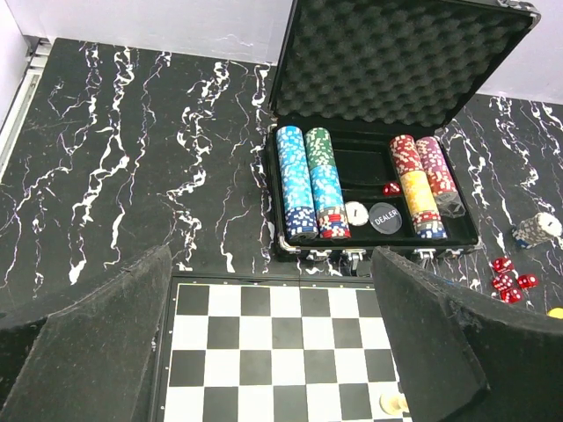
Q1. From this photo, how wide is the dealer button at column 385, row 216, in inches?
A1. The span of the dealer button at column 385, row 216 from edge to edge is 2.0 in.

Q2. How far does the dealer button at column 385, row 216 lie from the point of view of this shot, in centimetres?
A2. From where the picture was taken, the dealer button at column 385, row 216 is about 50.6 cm away.

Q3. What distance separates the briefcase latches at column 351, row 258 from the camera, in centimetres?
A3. In this image, the depth of the briefcase latches at column 351, row 258 is roughly 44.1 cm.

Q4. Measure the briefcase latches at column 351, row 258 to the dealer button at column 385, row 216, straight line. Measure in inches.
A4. Taking depth into account, the briefcase latches at column 351, row 258 and the dealer button at column 385, row 216 are 4.1 in apart.

